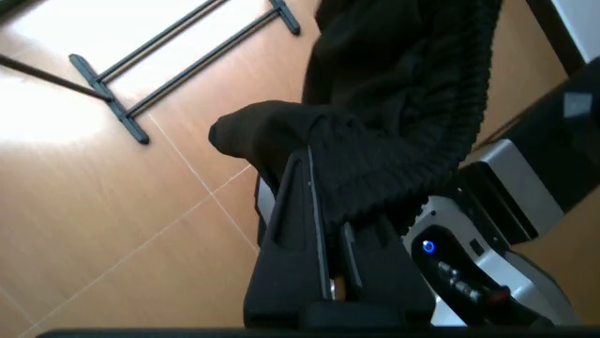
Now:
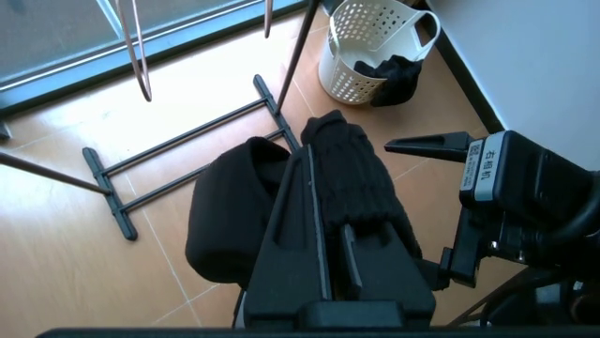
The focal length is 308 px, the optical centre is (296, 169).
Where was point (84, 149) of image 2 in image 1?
[71, 56]
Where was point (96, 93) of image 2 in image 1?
out of view
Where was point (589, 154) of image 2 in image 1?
out of view
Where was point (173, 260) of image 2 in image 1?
[189, 158]
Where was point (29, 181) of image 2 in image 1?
[27, 97]
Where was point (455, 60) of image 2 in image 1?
out of view
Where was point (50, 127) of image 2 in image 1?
[24, 38]
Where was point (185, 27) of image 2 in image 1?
out of view
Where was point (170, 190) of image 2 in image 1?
[170, 89]
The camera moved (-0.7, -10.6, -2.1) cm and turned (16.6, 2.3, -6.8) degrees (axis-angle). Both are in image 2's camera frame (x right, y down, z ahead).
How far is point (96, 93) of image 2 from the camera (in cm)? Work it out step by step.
Same point in image 1: out of view, so can't triangulate
Depth by eye ≈ 128.3 cm
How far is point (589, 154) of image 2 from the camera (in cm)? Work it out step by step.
Same point in image 1: out of view, so can't triangulate
Depth by eye ≈ 131.1 cm
